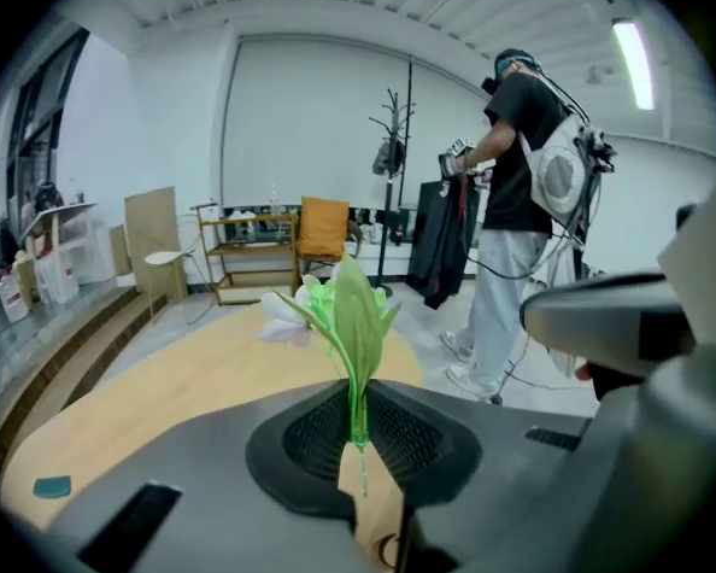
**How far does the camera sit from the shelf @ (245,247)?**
125.9 cm

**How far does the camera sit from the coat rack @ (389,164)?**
132.5 cm

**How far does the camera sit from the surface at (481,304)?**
65.8 cm

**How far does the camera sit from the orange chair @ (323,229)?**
139.9 cm

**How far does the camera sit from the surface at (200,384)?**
23.8 cm

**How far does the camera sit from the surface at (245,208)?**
149.2 cm

